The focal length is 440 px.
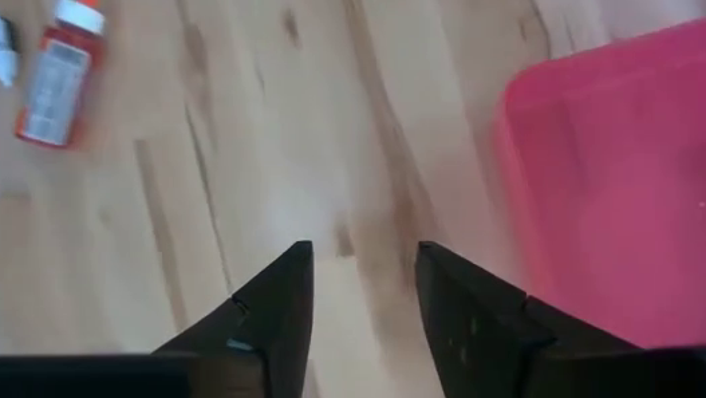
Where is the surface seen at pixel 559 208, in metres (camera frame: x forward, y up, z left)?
(0.264, -0.005, -0.122)

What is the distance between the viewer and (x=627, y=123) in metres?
0.259

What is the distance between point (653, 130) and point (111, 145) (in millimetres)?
344

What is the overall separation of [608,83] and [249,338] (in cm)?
27.2

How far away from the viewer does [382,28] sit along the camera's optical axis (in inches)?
10.77

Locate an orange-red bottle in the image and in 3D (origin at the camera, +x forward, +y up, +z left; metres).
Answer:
(55, 56), at (0.263, 0.090, 0.189)

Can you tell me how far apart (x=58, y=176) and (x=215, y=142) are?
4.78 inches

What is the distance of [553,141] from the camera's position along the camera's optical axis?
264 mm

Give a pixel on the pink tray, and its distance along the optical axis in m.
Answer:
[642,178], 0.259 m

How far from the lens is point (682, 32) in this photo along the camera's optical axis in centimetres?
25.5

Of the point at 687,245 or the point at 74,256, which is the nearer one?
the point at 687,245

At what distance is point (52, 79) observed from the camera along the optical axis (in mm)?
265

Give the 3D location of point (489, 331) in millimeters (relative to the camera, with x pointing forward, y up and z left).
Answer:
(75, -22, -23)

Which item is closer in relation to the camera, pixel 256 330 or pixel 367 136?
pixel 256 330

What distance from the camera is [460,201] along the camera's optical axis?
10.64 inches

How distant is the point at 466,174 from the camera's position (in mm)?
270

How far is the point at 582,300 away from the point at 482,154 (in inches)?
4.08

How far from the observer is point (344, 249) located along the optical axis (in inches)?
10.96
